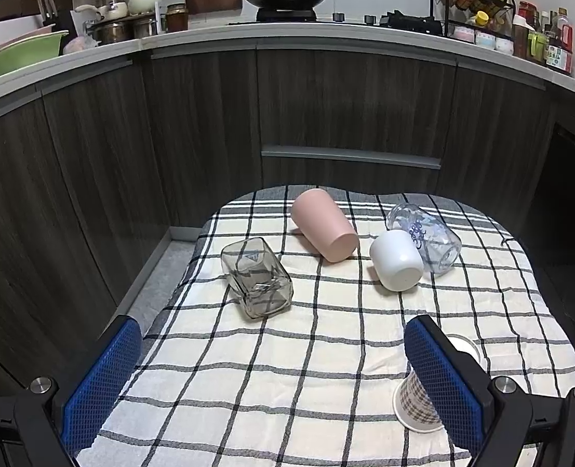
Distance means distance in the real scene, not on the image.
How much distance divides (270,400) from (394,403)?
0.432ft

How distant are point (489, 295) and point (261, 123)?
794 millimetres

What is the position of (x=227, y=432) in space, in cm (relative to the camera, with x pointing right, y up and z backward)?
(-5.7, -19.5, -26.5)

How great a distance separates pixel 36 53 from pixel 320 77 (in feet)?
2.992

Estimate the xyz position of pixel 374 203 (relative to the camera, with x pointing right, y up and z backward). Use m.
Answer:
(0.174, 0.059, -0.620)

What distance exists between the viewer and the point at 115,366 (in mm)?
80

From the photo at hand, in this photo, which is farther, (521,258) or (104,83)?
(104,83)

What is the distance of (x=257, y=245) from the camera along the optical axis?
0.426 meters

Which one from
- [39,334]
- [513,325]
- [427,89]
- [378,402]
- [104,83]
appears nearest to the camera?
[378,402]

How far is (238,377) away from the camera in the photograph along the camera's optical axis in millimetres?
321

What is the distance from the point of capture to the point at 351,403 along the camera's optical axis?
296mm

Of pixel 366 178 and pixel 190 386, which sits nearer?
pixel 190 386

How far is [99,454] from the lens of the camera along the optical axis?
20.4 centimetres

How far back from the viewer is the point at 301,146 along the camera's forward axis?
0.982 meters

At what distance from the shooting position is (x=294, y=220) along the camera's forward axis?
52.1 centimetres

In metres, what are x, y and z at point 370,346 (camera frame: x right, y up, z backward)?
(0.100, -0.135, -0.357)

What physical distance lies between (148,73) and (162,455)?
1.024m

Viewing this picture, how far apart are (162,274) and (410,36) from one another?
1149 millimetres

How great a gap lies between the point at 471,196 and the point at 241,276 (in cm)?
96.2

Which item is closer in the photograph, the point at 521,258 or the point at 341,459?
the point at 341,459

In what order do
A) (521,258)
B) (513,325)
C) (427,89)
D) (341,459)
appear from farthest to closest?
(427,89)
(521,258)
(513,325)
(341,459)

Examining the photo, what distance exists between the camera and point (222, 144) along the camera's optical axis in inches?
39.47

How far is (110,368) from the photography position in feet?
0.251
